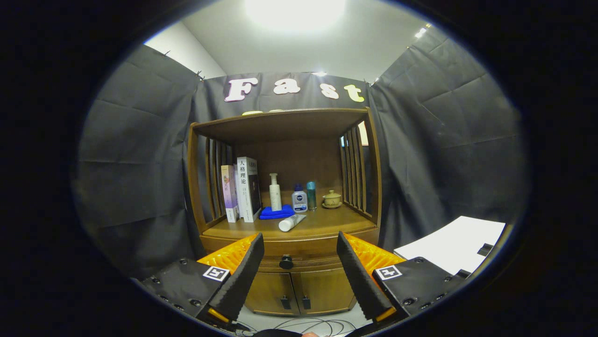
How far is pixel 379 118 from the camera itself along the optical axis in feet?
4.797

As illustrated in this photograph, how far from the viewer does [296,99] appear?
1352mm

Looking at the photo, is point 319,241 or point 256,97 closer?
point 319,241

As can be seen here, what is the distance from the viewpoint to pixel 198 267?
5.9cm

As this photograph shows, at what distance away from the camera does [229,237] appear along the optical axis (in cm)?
36.6

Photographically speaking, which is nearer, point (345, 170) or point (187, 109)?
point (345, 170)

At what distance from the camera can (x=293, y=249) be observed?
1.204ft

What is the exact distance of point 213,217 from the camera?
0.459m

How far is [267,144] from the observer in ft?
2.449

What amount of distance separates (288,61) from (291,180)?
294.9cm

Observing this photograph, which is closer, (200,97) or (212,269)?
(212,269)

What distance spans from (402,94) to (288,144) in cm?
135.5

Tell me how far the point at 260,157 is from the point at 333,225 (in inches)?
20.00

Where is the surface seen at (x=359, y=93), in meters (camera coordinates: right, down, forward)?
(0.747, -1.211, 1.627)

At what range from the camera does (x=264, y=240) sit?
14.70 inches

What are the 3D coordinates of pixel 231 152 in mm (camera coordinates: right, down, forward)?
(-353, -126, 693)

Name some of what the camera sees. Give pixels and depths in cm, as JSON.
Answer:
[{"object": "tube", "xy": [292, 222], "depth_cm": 43.0}, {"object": "drawer", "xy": [299, 244], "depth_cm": 36.8}, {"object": "lidded cup", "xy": [332, 199], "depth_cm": 64.7}, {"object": "blue cloth", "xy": [270, 214], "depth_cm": 55.8}, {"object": "pump bottle", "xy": [275, 192], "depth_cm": 62.7}, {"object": "countertop stand books", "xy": [243, 189], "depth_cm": 51.5}]

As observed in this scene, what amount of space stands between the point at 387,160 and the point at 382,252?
1.326m
